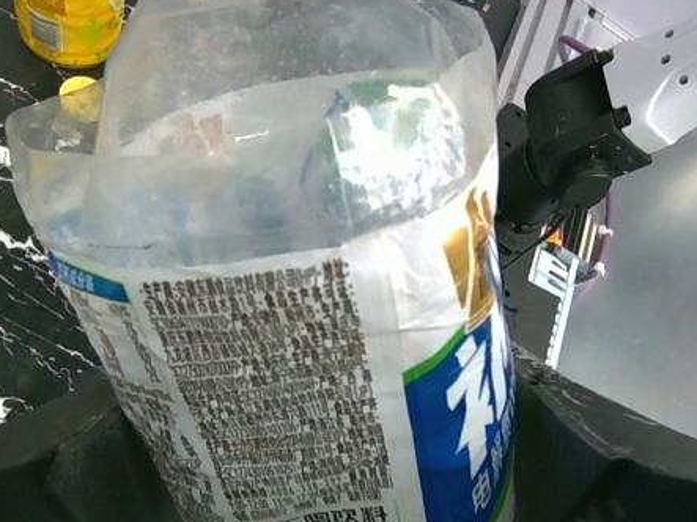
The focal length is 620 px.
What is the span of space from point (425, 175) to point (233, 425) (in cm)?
4.1

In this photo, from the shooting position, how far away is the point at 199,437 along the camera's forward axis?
8.3 cm

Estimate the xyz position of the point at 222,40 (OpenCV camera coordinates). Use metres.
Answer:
(-0.015, -0.027, 0.075)

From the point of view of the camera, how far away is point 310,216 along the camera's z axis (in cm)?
6.7

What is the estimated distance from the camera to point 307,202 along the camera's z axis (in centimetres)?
6.7

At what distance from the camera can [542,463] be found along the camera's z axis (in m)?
0.10

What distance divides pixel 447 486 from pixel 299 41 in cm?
6.4

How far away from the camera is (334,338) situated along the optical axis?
73 millimetres

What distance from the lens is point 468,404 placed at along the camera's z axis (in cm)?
8.5

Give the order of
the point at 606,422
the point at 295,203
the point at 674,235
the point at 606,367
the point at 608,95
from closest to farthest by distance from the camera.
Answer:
the point at 295,203
the point at 606,422
the point at 608,95
the point at 606,367
the point at 674,235

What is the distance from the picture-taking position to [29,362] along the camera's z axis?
357 mm

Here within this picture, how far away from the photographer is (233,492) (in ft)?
0.29

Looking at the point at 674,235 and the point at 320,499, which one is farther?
the point at 674,235

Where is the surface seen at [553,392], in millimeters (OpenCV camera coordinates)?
(35, 22, 104)

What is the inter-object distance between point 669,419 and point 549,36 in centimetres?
40.0

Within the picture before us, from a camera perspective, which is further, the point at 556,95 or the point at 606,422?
the point at 556,95

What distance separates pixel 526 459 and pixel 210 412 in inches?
2.20
